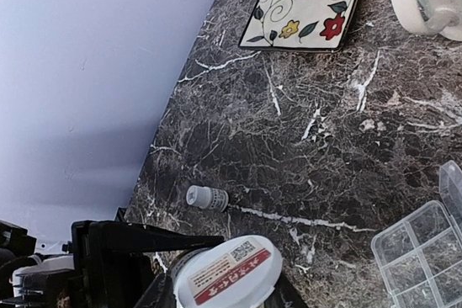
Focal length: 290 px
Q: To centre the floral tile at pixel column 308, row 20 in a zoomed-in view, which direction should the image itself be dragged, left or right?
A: Left.
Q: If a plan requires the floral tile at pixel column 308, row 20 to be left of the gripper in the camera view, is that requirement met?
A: No.
